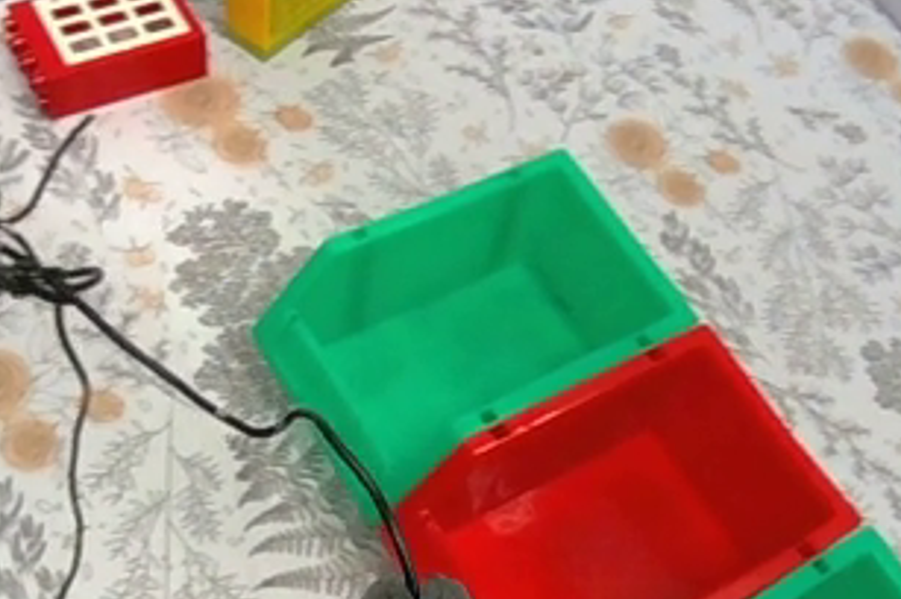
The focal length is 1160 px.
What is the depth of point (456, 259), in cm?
60.6
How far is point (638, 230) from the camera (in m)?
0.678
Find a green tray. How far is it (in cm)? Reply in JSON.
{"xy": [444, 318], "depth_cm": 62.4}
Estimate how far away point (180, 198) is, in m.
0.642
